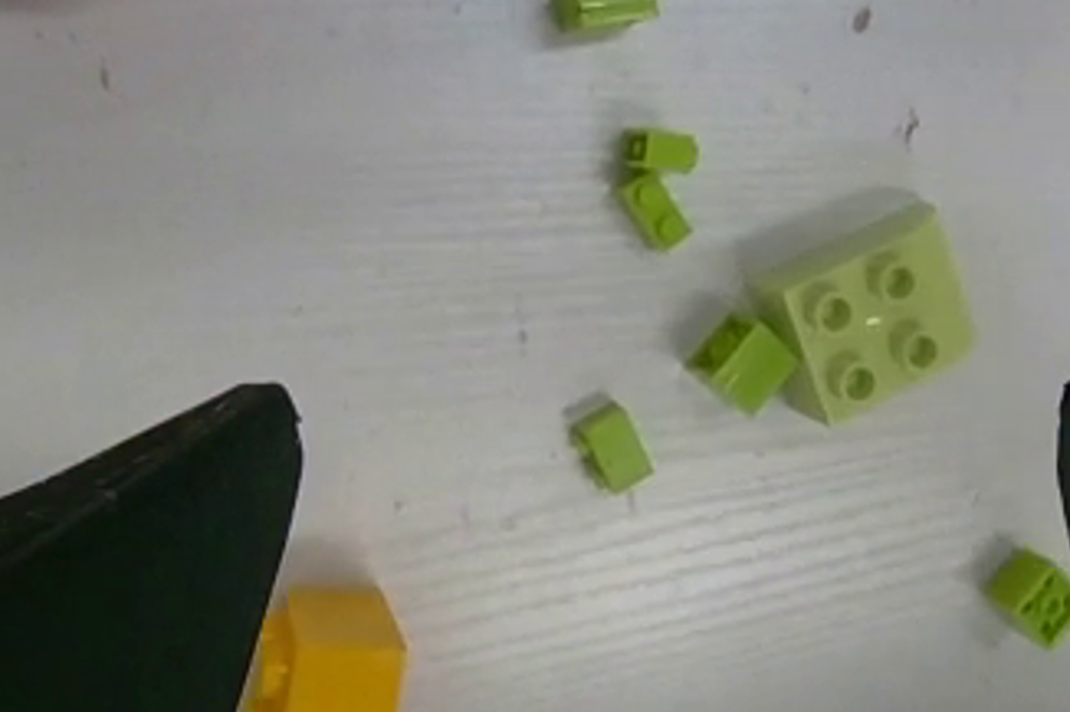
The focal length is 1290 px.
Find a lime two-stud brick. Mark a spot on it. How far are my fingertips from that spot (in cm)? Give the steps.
Where the fingertips would meet: pixel (667, 411), depth ≈ 14.9 cm
Lime two-stud brick: pixel (1032, 595), depth ≈ 30.4 cm
Forward = object depth − fingertip depth = 30.4 − 14.9 = 15.5 cm
Right of the fingertips ≈ 8.0 cm
Down from the fingertips ≈ 6.1 cm
Total distance = √(forward² + right² + down²) = √(15.5² + 8.0² + 6.1²) = 18.5 cm
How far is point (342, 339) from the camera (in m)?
0.248
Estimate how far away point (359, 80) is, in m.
0.245
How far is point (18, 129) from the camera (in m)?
0.224
